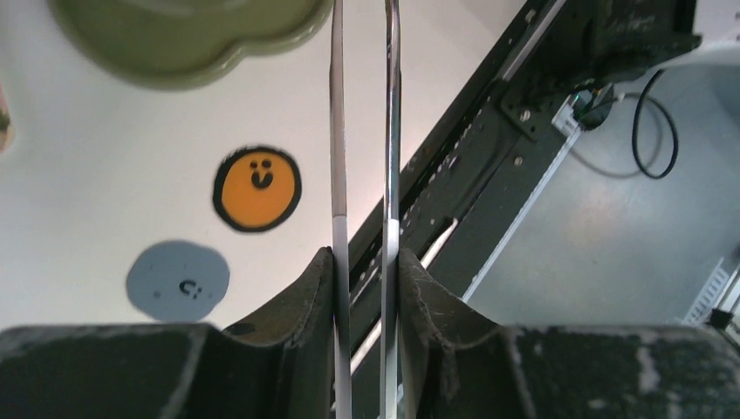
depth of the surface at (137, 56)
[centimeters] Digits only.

32.7

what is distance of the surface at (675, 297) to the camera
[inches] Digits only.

21.6

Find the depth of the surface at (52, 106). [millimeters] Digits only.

320

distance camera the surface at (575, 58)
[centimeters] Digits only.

39.5

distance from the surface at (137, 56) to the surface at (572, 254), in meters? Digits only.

0.533

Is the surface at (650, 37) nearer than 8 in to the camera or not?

no

